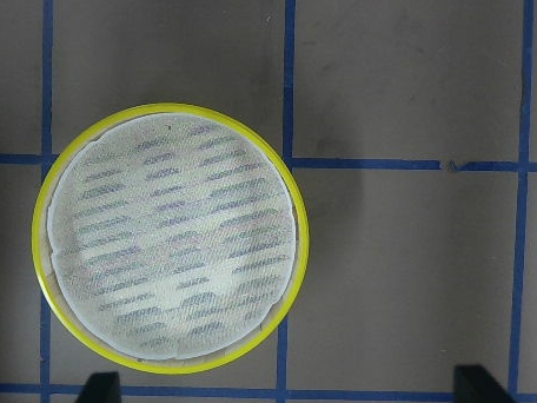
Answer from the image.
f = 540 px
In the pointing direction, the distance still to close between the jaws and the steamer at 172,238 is 31.0 centimeters.
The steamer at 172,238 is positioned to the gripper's left.
